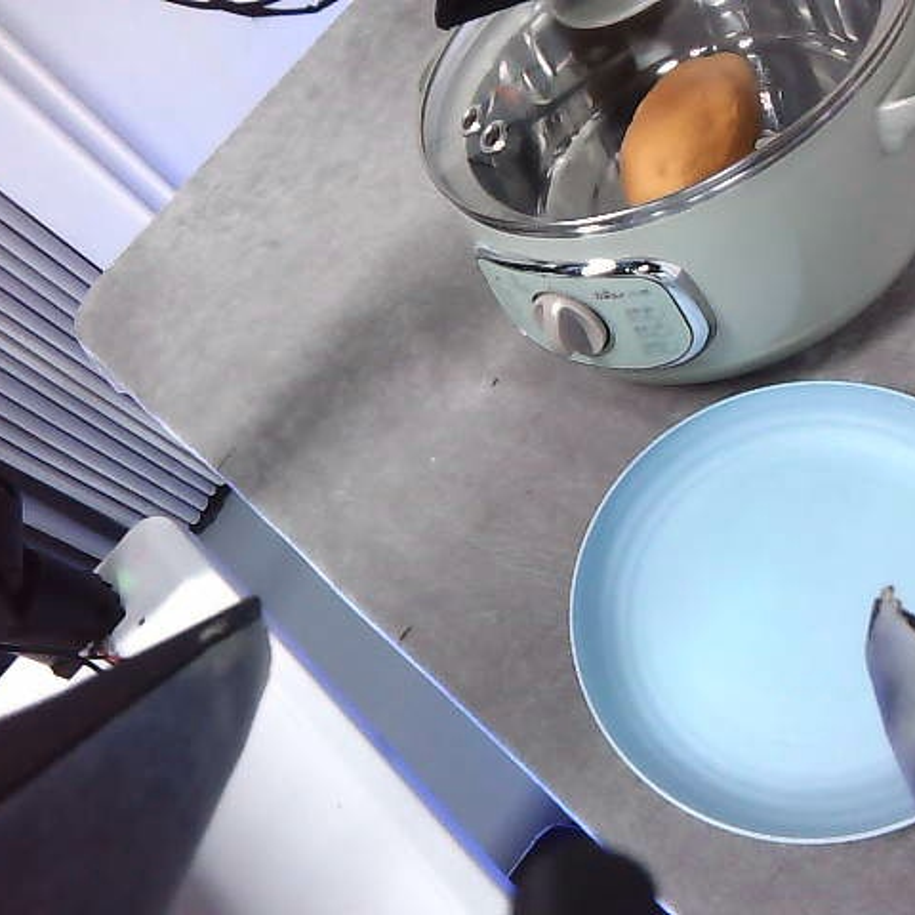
Would someone who claims the pot at [698, 284] lies right of the image centre be mistaken? -> no
Say the light-blue plate at [740, 551] is blown rightward. Does it drift toward the middle or the edge of the image? -> the edge
Bucketing x into two bins where bin 0 is the right half, which does the part of the pot at [698, 284] fall in, column 0 or column 1? -> column 0
